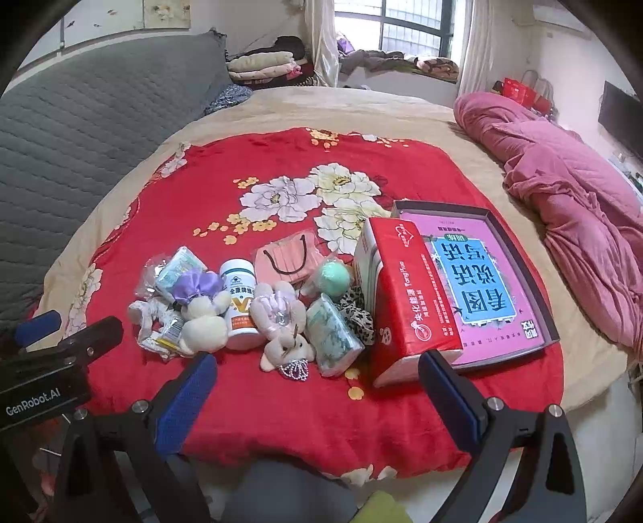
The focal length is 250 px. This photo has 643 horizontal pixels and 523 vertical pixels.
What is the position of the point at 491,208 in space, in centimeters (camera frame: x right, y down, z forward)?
(40.4, -16.9, 45.7)

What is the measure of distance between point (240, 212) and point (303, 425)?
374 millimetres

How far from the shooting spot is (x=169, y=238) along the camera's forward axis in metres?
0.388

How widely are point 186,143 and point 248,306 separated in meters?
0.670

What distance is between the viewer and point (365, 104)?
3.400 feet

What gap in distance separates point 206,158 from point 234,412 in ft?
2.116

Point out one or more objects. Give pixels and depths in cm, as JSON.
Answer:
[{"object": "tray", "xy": [508, 251], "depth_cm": 36.0}, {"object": "red box", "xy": [414, 297], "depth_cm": 22.0}, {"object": "red blanket", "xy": [281, 169], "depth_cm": 52.8}]

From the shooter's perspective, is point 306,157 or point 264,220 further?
point 306,157

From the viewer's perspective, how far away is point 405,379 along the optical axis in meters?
0.233

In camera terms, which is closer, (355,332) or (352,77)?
(355,332)

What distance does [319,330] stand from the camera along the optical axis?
0.829 feet

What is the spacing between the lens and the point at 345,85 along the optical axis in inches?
82.24

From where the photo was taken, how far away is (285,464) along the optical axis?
0.201 meters

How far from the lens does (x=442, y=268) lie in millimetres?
348

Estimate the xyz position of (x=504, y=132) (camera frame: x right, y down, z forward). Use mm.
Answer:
(703, -561, 603)

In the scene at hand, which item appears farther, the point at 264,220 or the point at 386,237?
the point at 264,220

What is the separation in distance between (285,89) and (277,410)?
176.1cm

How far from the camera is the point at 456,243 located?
1.253 ft
